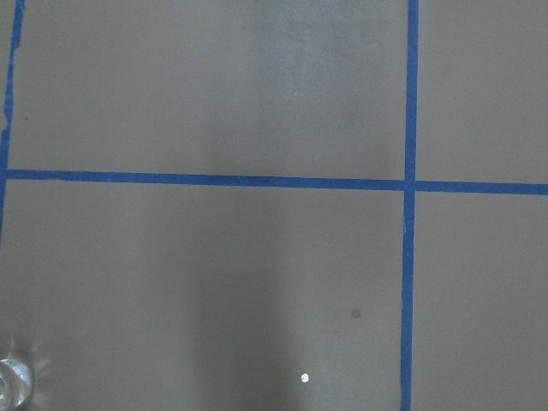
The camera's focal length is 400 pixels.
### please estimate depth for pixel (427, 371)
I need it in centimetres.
approximately 36.0 centimetres

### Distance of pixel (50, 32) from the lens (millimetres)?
approximately 405 millimetres

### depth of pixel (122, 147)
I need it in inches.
approximately 15.4 inches

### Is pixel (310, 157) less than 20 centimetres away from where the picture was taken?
no

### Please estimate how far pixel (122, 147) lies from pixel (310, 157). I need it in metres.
approximately 0.185 metres

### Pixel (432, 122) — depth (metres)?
approximately 0.376 metres

